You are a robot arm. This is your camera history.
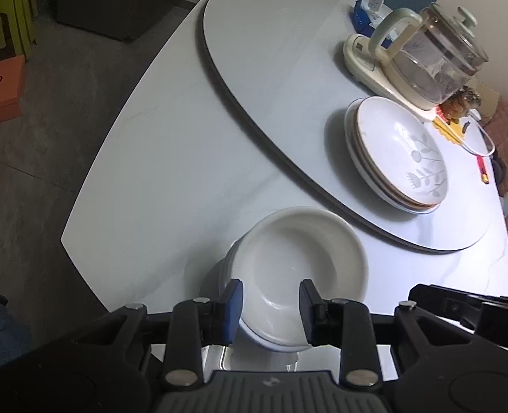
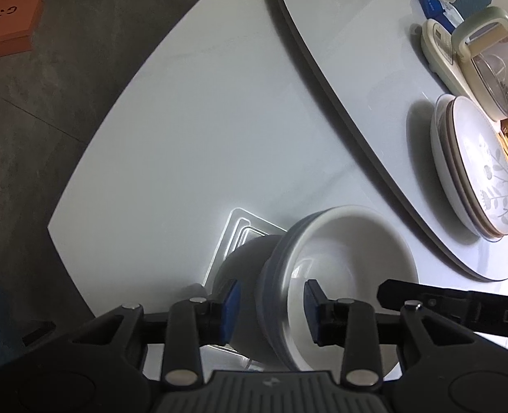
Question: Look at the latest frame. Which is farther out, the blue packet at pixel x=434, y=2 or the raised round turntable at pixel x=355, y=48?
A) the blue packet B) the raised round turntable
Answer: A)

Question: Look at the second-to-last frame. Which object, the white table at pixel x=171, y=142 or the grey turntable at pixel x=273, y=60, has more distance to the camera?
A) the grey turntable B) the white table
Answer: A)

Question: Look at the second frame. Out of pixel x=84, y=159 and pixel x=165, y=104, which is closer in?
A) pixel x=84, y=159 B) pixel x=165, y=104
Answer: A)

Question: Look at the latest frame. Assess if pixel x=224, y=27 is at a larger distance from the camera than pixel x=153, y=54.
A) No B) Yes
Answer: B)

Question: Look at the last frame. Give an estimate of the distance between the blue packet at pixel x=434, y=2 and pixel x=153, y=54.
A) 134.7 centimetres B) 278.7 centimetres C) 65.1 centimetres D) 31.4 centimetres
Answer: C)

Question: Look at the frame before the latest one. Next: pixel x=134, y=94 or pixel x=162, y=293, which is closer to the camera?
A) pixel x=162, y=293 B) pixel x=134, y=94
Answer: A)

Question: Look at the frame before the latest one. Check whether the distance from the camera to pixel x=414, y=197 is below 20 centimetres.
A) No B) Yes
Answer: A)

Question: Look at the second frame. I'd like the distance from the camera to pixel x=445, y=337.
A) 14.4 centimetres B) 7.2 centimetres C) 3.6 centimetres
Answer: B)

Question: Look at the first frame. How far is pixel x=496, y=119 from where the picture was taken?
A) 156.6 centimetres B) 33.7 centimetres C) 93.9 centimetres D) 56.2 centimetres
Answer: A)

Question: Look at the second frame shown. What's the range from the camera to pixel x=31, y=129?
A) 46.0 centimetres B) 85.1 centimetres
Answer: B)

